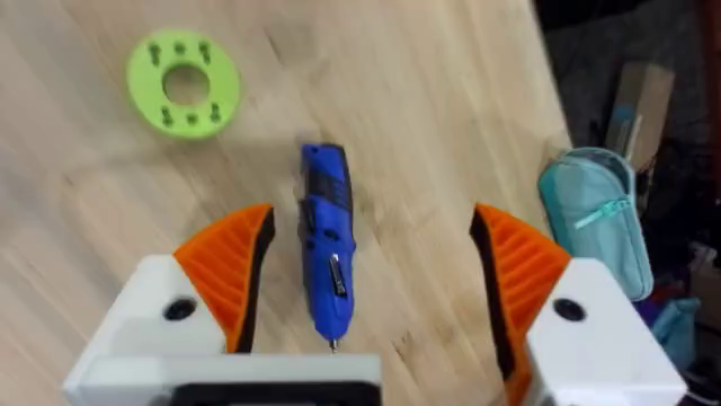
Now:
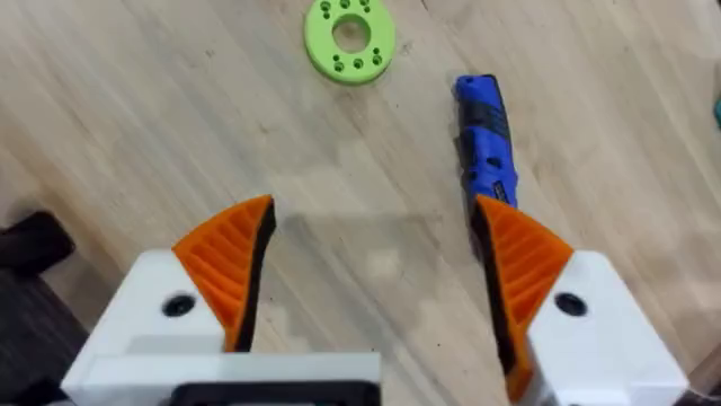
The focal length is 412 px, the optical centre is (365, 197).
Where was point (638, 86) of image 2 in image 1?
[479, 156]
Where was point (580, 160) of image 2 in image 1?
[420, 223]
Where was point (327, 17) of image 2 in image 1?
[155, 63]
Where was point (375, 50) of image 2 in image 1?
[214, 106]
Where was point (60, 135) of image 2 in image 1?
out of view
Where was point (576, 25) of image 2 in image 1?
[431, 94]
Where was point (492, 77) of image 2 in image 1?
[339, 147]
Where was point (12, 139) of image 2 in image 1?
out of view
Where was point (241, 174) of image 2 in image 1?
[38, 233]
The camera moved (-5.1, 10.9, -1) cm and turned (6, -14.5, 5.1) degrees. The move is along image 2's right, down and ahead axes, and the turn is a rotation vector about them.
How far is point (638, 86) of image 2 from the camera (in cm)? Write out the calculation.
Match in image 1: (479, 156)
Lens distortion: small
With the camera's turn undone = (479, 156) rotated by (-6, 14.5, -5.1) degrees = (598, 181)
Disparity in y = 181 - 86 = 95 px
Pixels from centre = 181 - 197 = -16 px
Depth = (focal length * move down - pixels from centre * move ahead) / disparity = (412 * 10.9 - (-16) * (-1)) / 95 = (4490.8 - 16) / 95 = 4474.8 / 95 = 47.1 cm
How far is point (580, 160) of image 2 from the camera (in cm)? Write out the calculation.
Match in image 1: (420, 223)
Lens distortion: small
With the camera's turn undone = (420, 223) rotated by (-6, 14.5, -5.1) degrees = (538, 260)
Disparity in y = 260 - 160 = 100 px
Pixels from centre = 260 - 197 = 63 px
Depth = (focal length * move down - pixels from centre * move ahead) / disparity = (412 * 10.9 - 63 * (-1)) / 100 = (4490.8 - (-63)) / 100 = 4553.8 / 100 = 45.5 cm
